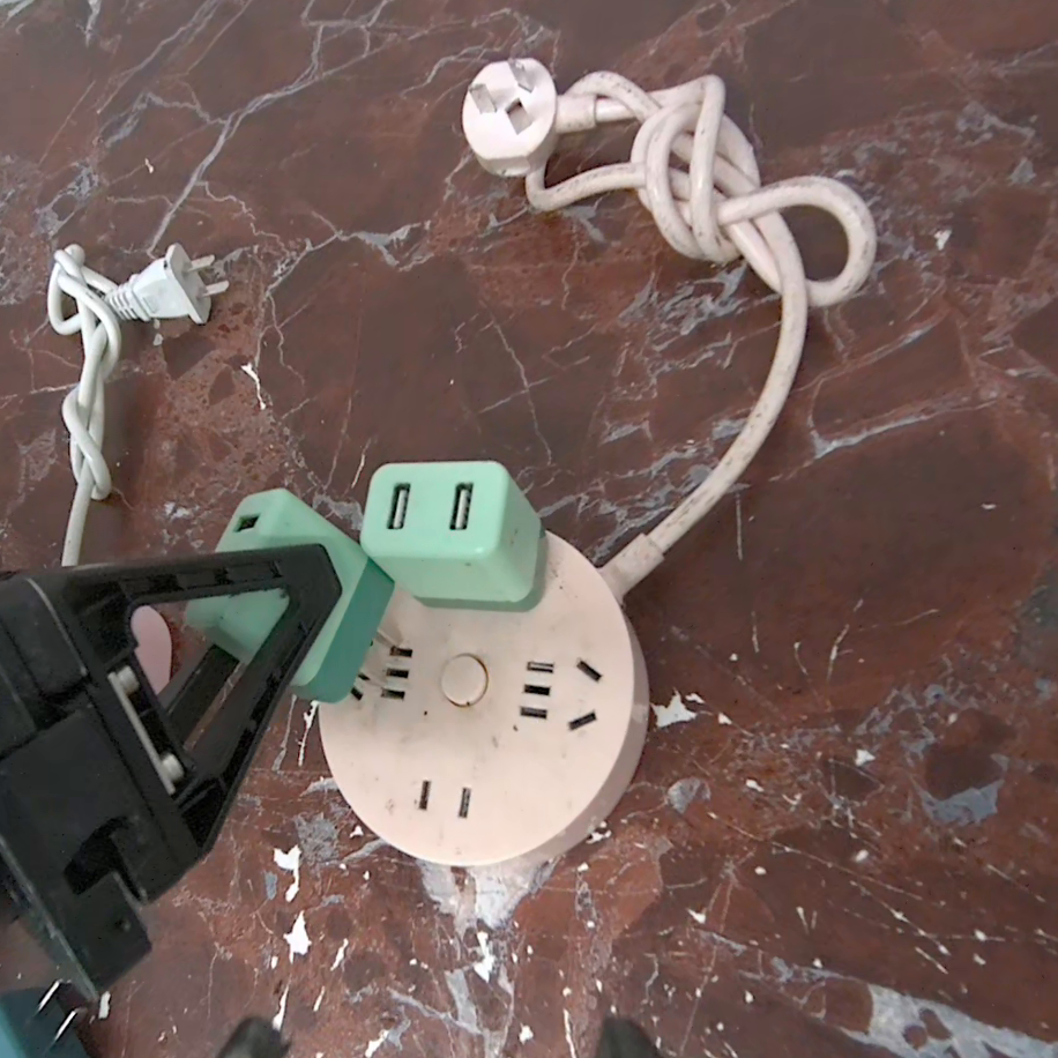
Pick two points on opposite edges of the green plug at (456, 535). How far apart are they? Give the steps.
Physical size ≈ 4.9 cm
Opposite edges: (363, 535), (543, 535)
Apparent size = 543 - 363 = 180 px
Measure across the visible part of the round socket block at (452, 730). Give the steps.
Physical size ≈ 9.9 cm
Opposite edges: (332, 774), (642, 662)
Apparent size = sqrt((642 - 332)^2 + (774 - 662)^2) = 330 px
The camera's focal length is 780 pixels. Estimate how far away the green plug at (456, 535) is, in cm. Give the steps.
Distance = focal length * physical size / apparent size = 780 * 4.9 / 180 = 21.2 cm
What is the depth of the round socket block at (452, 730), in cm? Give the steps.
Distance = focal length * physical size / apparent size = 780 * 9.9 / 330 = 23.4 cm
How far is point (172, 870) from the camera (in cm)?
16.1
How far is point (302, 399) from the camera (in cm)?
33.3
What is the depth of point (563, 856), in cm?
23.9
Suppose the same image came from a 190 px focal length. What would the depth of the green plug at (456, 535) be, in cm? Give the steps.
Distance = focal length * physical size / apparent size = 190 * 4.9 / 180 = 5.2 cm
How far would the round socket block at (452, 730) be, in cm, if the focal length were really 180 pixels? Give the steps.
Distance = focal length * physical size / apparent size = 180 * 9.9 / 330 = 5.4 cm
